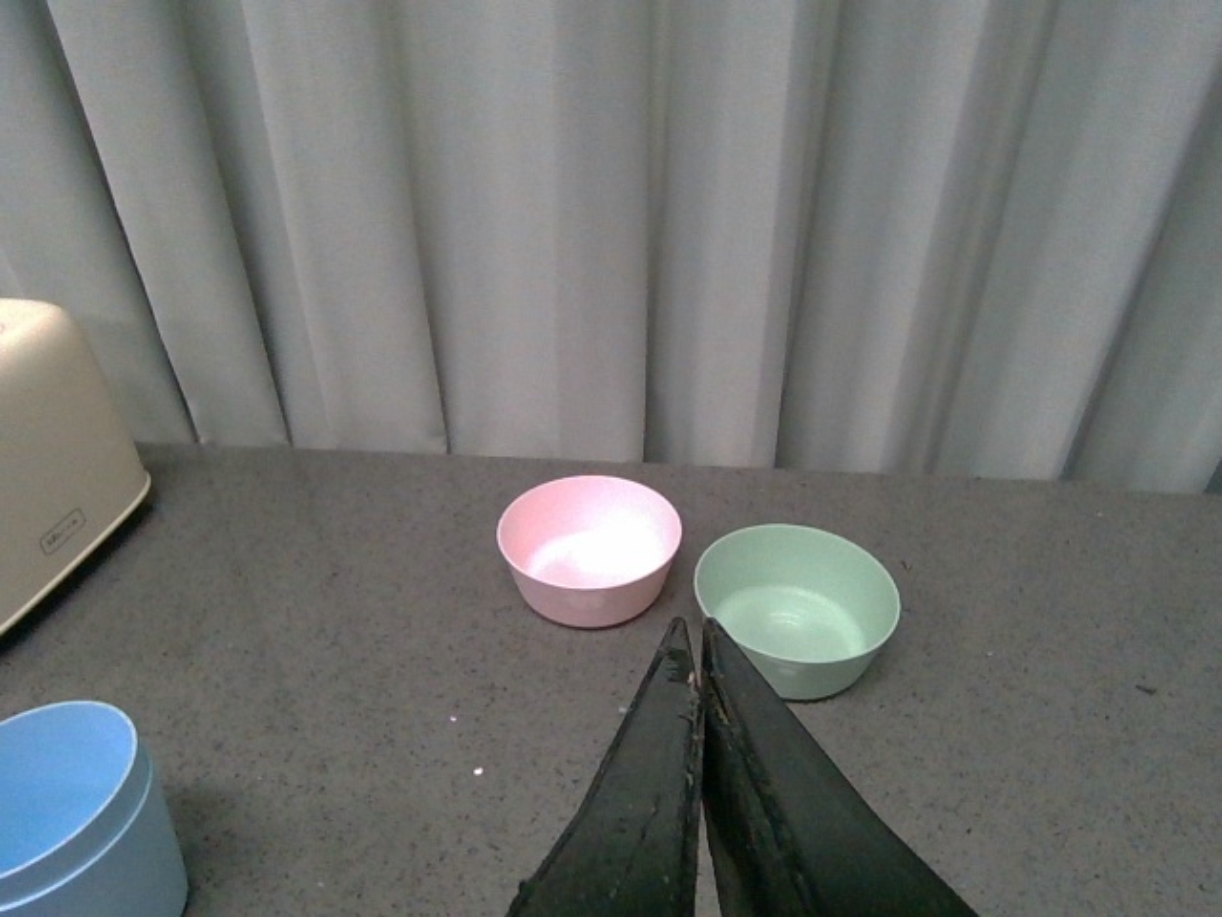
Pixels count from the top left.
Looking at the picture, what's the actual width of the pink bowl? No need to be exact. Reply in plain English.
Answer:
Measured across, the pink bowl comes to 11cm.
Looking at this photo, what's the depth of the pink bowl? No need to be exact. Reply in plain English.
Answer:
The pink bowl sits 55cm from the camera.
